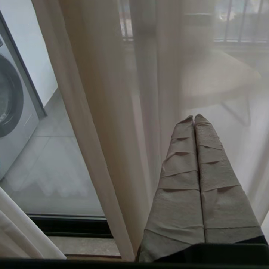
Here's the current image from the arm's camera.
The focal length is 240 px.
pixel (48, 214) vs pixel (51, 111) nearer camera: pixel (48, 214)
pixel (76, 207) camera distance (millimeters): 1157
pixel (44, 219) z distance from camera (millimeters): 1128
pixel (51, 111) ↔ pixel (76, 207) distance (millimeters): 743
